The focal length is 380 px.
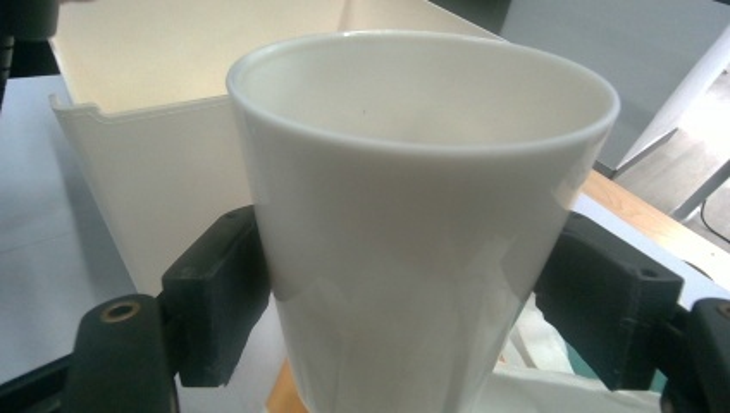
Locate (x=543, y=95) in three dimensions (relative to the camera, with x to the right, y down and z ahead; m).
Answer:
(0.036, -0.022, 0.074)

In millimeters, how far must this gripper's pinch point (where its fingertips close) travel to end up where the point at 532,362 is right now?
183

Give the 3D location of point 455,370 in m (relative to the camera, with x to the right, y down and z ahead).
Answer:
(0.018, 0.033, 0.074)

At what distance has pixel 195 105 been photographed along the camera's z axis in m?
0.17

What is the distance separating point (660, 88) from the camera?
1.38m

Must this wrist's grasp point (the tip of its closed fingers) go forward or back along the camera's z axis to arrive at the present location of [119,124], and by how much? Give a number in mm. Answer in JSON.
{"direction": "forward", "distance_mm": 39}

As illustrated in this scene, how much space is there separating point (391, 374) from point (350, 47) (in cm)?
7.2

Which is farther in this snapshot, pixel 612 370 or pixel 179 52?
pixel 179 52

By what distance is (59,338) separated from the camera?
0.22 meters

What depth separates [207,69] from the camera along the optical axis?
365 mm

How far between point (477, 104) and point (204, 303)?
7.1cm

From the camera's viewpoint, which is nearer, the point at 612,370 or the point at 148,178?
the point at 612,370

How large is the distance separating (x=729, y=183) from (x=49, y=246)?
7.838 ft

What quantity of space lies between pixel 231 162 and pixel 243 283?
5.34 inches

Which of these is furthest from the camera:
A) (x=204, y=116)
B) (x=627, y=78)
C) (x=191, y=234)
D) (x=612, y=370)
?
(x=627, y=78)

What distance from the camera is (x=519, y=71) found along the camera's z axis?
0.08 metres

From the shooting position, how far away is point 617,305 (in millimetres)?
68

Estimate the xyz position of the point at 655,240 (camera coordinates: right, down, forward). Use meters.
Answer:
(0.316, 0.037, 0.403)

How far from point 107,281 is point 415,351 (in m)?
0.26

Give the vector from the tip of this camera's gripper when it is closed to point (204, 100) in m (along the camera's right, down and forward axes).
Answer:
(-0.081, -0.054, 0.055)

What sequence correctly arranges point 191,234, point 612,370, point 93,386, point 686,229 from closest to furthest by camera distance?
point 93,386 < point 612,370 < point 191,234 < point 686,229

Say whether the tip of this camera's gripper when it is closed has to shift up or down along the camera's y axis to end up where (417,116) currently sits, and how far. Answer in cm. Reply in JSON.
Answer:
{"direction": "up", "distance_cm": 2.9}

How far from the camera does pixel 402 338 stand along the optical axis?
65 millimetres

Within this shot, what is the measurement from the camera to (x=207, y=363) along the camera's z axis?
0.07 meters

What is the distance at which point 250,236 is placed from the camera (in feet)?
0.26

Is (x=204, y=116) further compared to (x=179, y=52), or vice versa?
(x=179, y=52)

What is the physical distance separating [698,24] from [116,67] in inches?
66.86
